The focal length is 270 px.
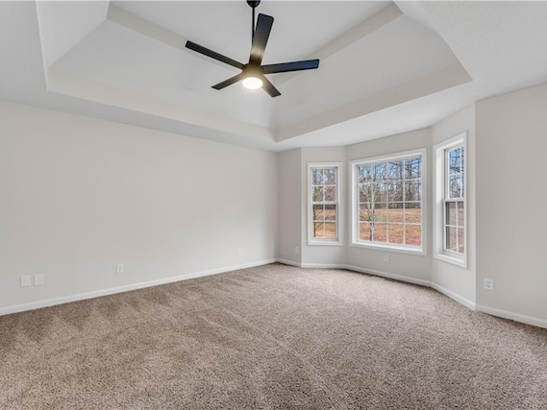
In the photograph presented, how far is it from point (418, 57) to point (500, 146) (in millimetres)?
1356

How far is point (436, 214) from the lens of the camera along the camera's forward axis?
4.13 metres

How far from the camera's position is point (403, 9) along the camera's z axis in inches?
95.5

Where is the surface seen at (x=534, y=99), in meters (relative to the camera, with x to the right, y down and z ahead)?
(2.68, -1.09, 2.93)

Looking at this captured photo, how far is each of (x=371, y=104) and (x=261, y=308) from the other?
9.60 ft

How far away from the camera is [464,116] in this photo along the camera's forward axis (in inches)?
137

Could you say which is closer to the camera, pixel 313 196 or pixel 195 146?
pixel 195 146

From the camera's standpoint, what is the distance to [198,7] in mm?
2484

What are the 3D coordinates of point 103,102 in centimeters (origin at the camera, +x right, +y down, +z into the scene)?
(-203, -122, 316)

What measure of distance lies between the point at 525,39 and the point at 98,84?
4.10m

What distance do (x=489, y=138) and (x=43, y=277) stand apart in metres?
5.48

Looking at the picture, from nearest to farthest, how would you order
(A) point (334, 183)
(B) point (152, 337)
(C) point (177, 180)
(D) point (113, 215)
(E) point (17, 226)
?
1. (B) point (152, 337)
2. (E) point (17, 226)
3. (D) point (113, 215)
4. (C) point (177, 180)
5. (A) point (334, 183)

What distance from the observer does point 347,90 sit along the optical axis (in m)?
3.67

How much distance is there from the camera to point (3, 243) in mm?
2953

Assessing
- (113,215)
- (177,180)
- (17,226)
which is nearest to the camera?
(17,226)

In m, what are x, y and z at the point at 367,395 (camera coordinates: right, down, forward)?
(0.61, 1.24, 1.80)

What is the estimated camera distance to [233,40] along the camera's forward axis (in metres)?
2.93

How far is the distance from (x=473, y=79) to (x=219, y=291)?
3.85 m

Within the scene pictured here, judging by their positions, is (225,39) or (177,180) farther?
(177,180)

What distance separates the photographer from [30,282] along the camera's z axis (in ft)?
10.2

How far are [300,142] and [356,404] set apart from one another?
4.17m

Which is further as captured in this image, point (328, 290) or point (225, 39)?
point (328, 290)

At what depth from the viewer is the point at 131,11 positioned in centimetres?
256
